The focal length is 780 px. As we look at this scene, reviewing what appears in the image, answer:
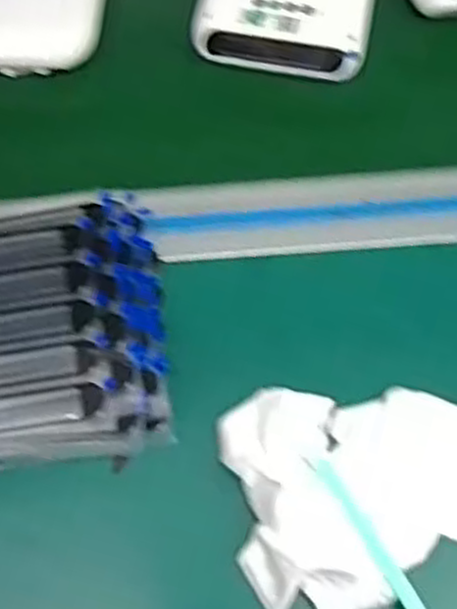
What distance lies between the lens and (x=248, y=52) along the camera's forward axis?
1.450ft

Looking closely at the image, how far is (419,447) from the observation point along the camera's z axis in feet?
1.18

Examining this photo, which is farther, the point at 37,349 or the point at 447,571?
the point at 447,571

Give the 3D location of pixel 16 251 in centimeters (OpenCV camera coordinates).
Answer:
(-9.5, -2.4, 34.4)

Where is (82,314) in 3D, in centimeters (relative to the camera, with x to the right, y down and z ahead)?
(-6.3, 0.4, 33.5)

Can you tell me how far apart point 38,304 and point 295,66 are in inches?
8.24

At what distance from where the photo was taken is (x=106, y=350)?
12.99 inches

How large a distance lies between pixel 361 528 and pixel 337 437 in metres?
0.04

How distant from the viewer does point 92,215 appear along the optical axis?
0.36 meters

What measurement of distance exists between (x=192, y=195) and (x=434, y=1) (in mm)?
184

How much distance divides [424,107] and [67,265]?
342mm

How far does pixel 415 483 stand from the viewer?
0.35 meters

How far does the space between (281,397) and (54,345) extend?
0.11 m

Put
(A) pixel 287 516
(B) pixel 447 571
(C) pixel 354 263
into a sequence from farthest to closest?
(B) pixel 447 571 → (C) pixel 354 263 → (A) pixel 287 516

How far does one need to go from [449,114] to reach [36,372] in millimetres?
385

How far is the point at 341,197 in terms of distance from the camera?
0.43 metres

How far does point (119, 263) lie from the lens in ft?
1.15

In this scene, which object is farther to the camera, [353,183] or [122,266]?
[353,183]

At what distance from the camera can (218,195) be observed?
42.2 cm

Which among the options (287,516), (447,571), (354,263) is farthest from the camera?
(447,571)

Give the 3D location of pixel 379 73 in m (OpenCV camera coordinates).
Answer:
(0.109, -0.168, 0.573)

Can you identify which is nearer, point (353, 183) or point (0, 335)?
point (0, 335)

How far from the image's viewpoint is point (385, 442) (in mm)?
360
